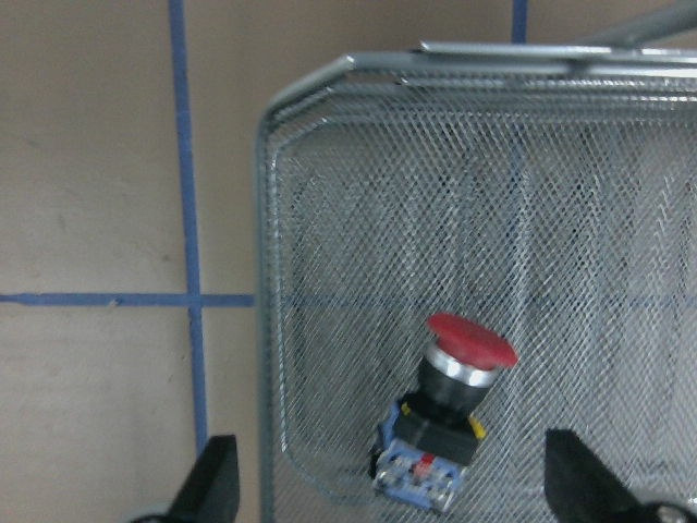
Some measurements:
what is distance of point column 219, row 401 to the camera
39.1 centimetres

How much more distant than point column 180, row 497 is point column 150, row 291?
26.2 centimetres

What's the camera depth reading for point column 235, row 128?
35.4 centimetres

